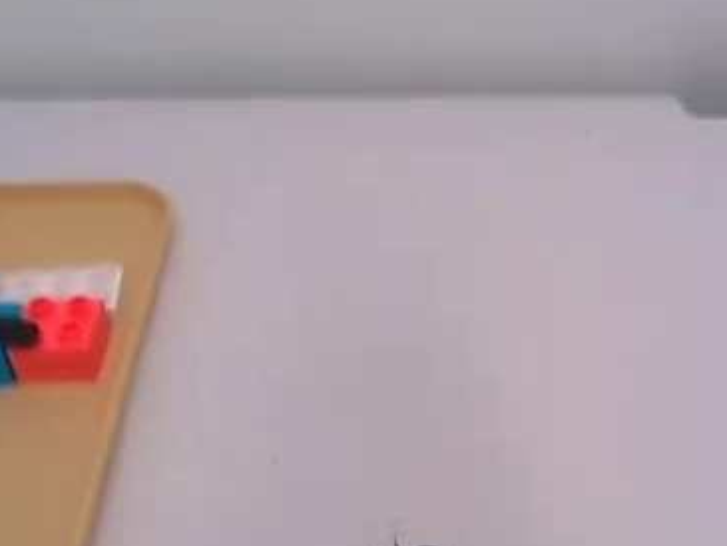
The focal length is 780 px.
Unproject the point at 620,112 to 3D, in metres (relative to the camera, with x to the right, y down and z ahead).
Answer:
(0.169, -0.105, 0.508)

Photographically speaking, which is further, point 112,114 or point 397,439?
point 112,114

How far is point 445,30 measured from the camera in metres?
0.539

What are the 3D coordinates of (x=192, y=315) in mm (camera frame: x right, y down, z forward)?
(-78, 20, 358)

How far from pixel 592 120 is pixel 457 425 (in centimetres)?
27.4

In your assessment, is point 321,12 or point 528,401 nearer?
point 528,401

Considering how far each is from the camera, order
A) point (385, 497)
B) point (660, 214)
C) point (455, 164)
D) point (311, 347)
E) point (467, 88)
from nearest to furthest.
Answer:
point (385, 497) → point (311, 347) → point (660, 214) → point (455, 164) → point (467, 88)

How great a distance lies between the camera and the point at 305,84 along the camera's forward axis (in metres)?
0.564

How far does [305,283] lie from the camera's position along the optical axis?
37.5cm

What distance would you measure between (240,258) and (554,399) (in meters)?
0.170

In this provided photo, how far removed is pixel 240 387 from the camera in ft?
1.063

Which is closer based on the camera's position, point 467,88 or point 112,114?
point 112,114

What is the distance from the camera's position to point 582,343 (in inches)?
13.40

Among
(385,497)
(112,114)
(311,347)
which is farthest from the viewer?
(112,114)

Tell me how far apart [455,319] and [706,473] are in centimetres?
12.4

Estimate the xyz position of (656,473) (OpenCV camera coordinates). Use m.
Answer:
(0.111, 0.076, 0.286)

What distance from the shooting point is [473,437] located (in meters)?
0.302

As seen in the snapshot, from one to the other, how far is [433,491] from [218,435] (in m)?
0.087

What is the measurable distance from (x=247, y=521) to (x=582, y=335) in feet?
0.550

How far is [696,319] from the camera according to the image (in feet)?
1.153

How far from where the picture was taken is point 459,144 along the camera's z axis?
0.477m

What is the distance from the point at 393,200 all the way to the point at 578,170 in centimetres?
11.4

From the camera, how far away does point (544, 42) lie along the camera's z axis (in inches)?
21.42
